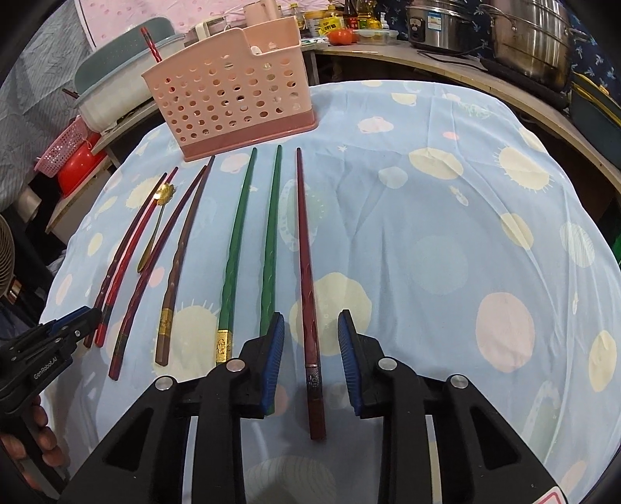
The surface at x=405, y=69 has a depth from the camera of 19 inches.
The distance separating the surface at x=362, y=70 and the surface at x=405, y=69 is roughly 10 inches.
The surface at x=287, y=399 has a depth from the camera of 4 inches.
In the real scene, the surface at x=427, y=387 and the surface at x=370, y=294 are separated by 3 inches, point to point.
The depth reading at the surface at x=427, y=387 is 3 inches.
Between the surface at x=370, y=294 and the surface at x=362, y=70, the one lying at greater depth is the surface at x=362, y=70.
